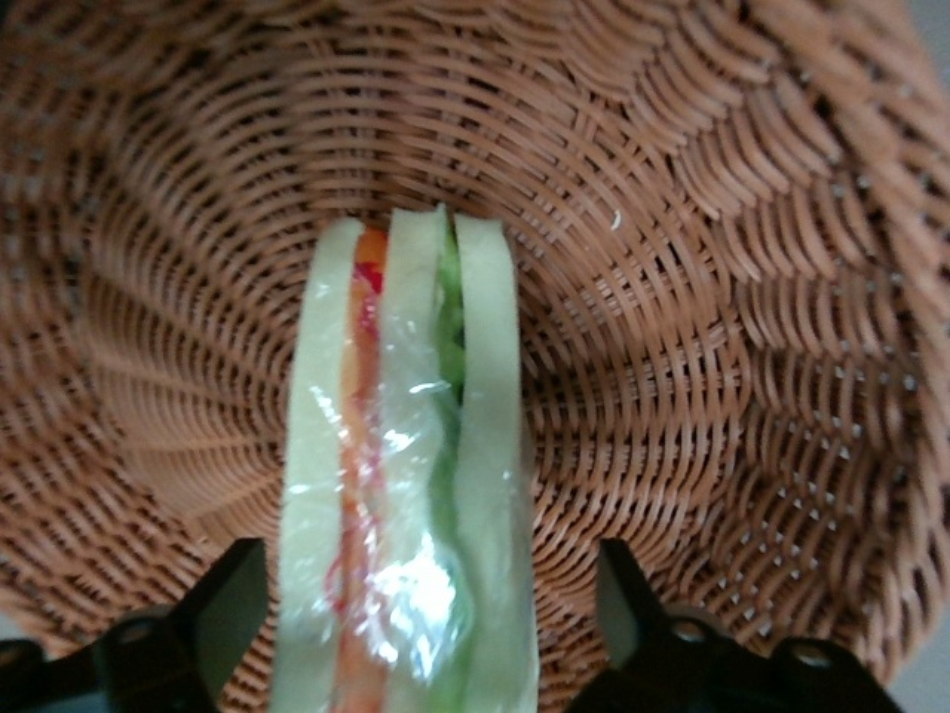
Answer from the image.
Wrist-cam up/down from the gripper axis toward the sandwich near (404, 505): Up
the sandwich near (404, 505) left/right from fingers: Left: 0.3 centimetres
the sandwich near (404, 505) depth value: 11.4 centimetres
